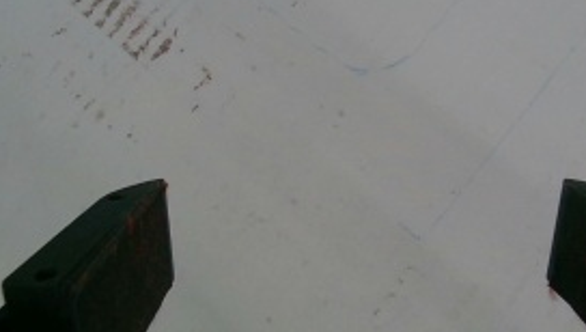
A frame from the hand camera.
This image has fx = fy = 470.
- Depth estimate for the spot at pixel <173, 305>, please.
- about 9.7 inches
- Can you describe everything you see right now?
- I see a pale, whitish surface with brown smudges, including a patch of striped marks toward the upper left, and some faint bluish lines. My two dark gripper fingers show at the left and right edges. There is no separate object between them.
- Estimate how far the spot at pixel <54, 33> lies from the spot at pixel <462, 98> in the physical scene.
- about 9.6 inches
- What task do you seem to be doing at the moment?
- Unclear; nothing is being gripped.
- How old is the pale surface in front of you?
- I can't tell its age from this photo.
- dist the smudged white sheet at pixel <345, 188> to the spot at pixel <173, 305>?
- about 4.3 inches
